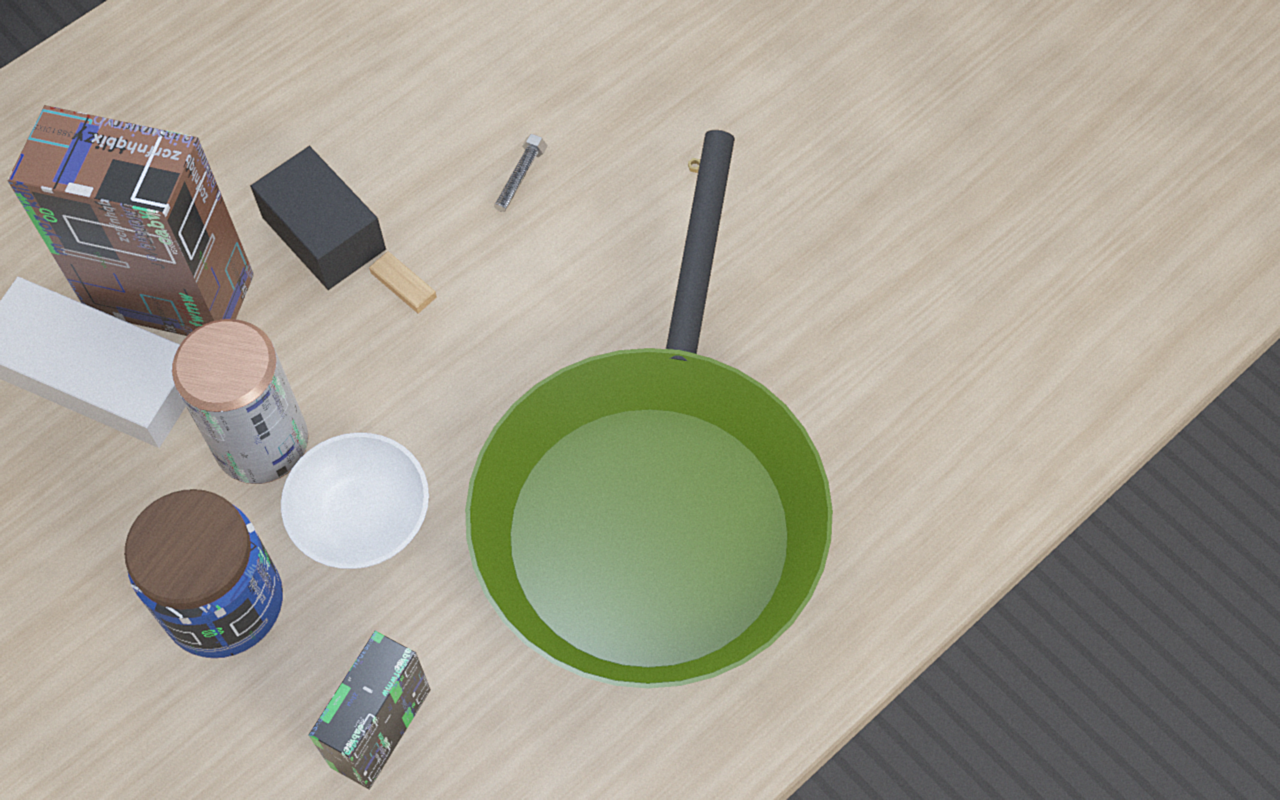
Input: Say the depth of the pan near (652, 499).
[a] 2.5 metres [b] 0.8 metres [c] 1.7 metres [d] 1.2 metres
Output: d
Input: The spot at pixel (14, 127) is how far from the camera?
[a] 1.3 metres [b] 0.8 metres
Output: a
Input: Which one is deeper in the image, the box near (133, 220) or the spot at pixel (406, 154)?
[a] the box near (133, 220) [b] the spot at pixel (406, 154)
Output: b
Input: I need to know: is the spot at pixel (256, 262) over 0.6 metres from the camera?
[a] Yes [b] No
Output: a
Input: The spot at pixel (847, 29) nearer to the lens than the spot at pixel (715, 603)?
[a] Yes [b] No
Output: b
Input: between the spot at pixel (572, 666) and the bolt near (521, 169) which is further from camera
[a] the bolt near (521, 169) [b] the spot at pixel (572, 666)
Output: a
Input: How far into the scene is the spot at pixel (1011, 437), counting from the camera?
[a] 0.7 metres [b] 1.2 metres
Output: b
Input: Can you estimate how far the bolt near (521, 169) is from the box near (133, 220)?
[a] 0.2 metres [b] 0.3 metres
Output: b
